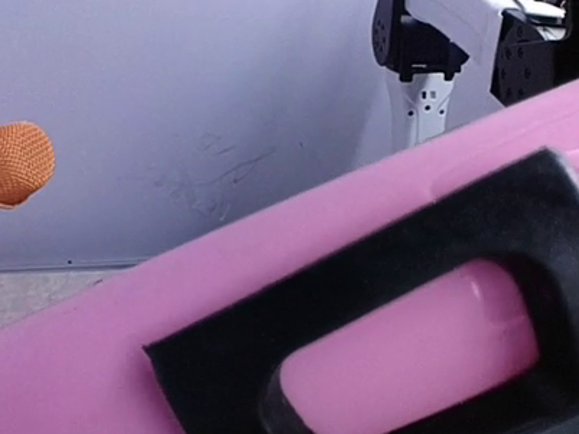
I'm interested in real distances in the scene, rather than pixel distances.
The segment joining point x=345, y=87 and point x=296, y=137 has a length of 106 millimetres.
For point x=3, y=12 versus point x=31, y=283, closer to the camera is point x=3, y=12.
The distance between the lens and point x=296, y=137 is 761 millimetres.
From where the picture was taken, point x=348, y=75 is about 712 millimetres away.
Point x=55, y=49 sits 644 millimetres from the camera.
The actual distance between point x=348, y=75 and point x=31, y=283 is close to 583 millimetres.
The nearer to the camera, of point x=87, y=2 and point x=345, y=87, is point x=87, y=2.
